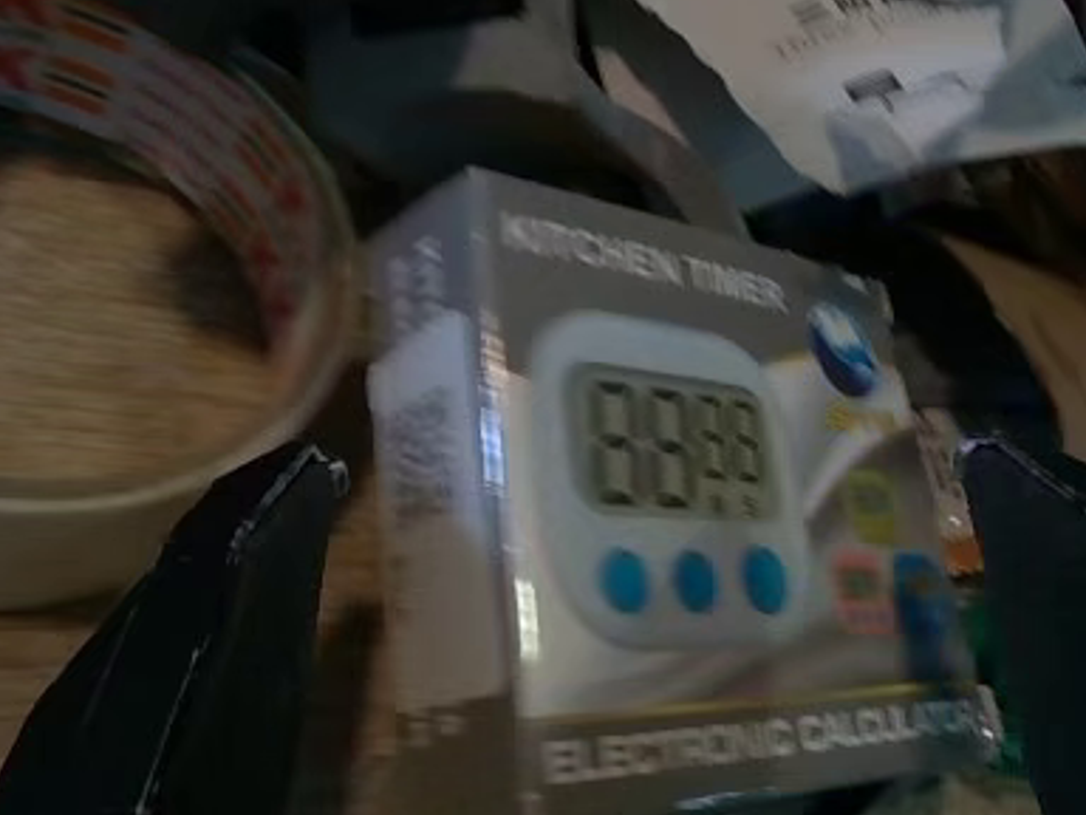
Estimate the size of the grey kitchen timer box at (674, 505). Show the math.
Physical size: about 7.3 cm
Edge pixels: (657, 219), (692, 807)
Apparent size = sqrt((692 - 657)^2 + (807 - 219)^2) = 589 px
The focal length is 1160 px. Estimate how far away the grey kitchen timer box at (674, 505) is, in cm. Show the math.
Depth = focal length * physical size / apparent size = 1160 * 7.3 / 589 = 14.4 cm
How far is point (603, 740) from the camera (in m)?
0.120
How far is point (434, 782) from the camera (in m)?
0.123
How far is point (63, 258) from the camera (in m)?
0.164
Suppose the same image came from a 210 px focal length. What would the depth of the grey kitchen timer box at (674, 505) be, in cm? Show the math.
Depth = focal length * physical size / apparent size = 210 * 7.3 / 589 = 2.6 cm
